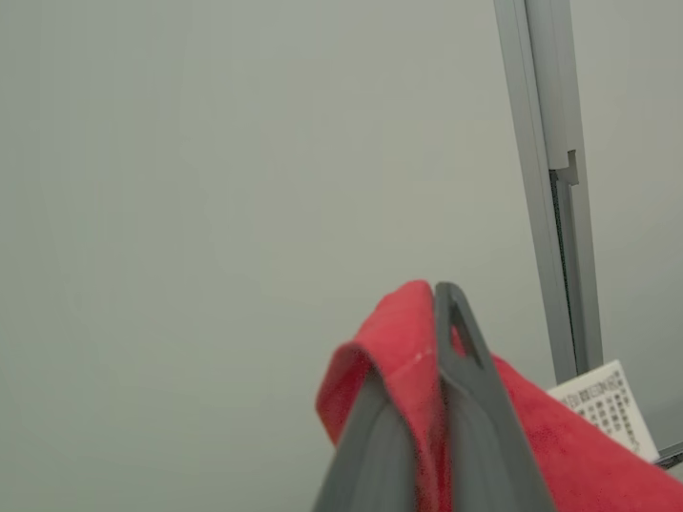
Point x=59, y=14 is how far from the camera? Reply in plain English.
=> The picture puts point x=59, y=14 at a depth of 35.1 centimeters.
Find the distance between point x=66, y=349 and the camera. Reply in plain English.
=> Seen from the camera, point x=66, y=349 lies at a depth of 41.6 centimeters.
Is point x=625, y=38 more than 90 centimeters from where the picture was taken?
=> Nope
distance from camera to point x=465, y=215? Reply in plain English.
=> The camera sees point x=465, y=215 at a depth of 41.6 centimeters.
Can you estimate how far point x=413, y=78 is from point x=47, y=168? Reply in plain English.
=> Point x=47, y=168 and point x=413, y=78 sit about 27.8 centimeters from each other.
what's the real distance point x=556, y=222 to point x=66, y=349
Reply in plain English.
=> The Euclidean distance from point x=556, y=222 to point x=66, y=349 measures 44.5 centimeters.
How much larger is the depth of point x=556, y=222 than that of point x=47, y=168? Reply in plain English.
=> The depth offset of point x=556, y=222 relative to point x=47, y=168 is 6.1 centimeters.
